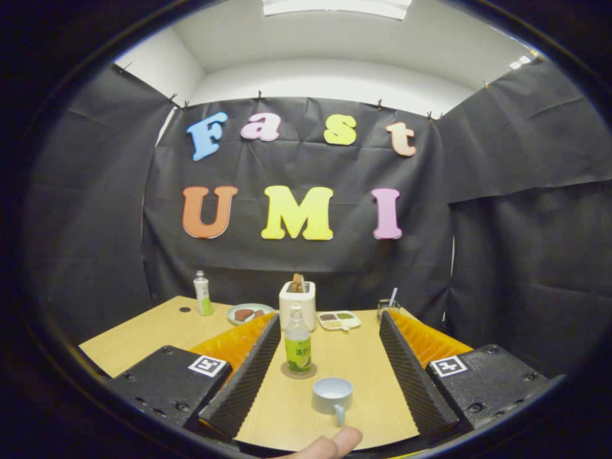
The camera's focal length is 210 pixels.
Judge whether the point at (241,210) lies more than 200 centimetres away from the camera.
nope
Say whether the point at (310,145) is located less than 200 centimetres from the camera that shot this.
yep
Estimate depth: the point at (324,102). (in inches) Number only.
42.3
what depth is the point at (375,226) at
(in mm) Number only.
999
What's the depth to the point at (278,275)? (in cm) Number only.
95.7
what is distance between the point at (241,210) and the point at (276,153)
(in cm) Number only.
38.9
